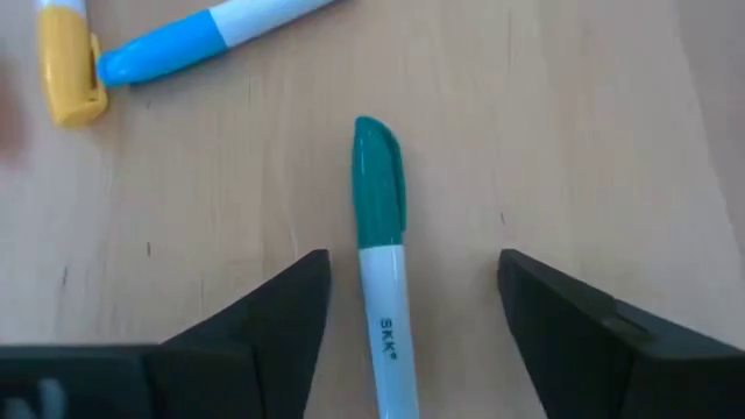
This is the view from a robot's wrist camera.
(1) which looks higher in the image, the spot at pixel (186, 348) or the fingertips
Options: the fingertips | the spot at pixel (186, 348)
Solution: the fingertips
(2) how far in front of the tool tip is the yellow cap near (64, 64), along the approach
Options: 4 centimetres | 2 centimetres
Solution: 2 centimetres
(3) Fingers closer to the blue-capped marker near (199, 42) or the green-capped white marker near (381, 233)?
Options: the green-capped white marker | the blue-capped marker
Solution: the green-capped white marker
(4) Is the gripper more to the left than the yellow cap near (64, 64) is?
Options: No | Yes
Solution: No
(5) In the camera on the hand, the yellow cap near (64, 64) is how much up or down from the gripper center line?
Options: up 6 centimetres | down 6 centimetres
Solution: up 6 centimetres
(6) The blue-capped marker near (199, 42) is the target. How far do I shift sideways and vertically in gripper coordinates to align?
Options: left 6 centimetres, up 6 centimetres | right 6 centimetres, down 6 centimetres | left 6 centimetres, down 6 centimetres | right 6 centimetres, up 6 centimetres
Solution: left 6 centimetres, up 6 centimetres
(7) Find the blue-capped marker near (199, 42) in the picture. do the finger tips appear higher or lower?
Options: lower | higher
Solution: lower
